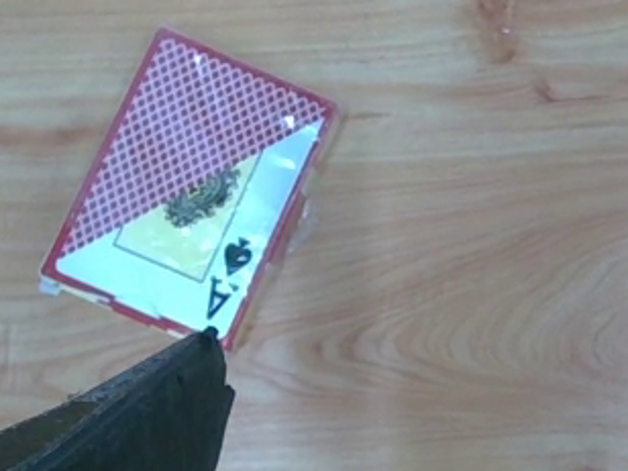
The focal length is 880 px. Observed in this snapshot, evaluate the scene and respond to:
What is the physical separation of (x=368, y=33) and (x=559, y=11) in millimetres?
71

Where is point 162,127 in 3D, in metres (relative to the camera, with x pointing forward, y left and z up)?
(0.303, 0.048, 0.035)

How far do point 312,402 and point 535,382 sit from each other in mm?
78

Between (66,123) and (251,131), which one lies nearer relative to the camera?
(251,131)

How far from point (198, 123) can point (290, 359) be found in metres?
0.086

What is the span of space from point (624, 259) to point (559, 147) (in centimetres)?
4.7

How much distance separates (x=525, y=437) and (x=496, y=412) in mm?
13

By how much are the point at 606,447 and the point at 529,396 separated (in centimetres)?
3.4

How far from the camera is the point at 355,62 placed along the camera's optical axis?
32.0 cm

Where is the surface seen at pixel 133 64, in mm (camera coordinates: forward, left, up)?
(327, 61, 60)

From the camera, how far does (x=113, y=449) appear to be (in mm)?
108

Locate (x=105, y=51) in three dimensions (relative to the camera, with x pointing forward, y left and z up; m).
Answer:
(0.328, 0.071, 0.064)

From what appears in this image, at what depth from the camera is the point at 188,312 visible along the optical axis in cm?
29.7

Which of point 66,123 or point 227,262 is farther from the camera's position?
point 66,123

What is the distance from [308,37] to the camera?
1.056 ft

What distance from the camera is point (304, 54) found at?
0.322 meters

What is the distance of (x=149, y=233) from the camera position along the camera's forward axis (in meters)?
0.301

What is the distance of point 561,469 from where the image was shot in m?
0.301

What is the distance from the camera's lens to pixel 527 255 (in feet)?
1.012

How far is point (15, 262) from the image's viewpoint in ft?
1.065

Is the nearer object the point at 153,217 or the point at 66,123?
the point at 153,217
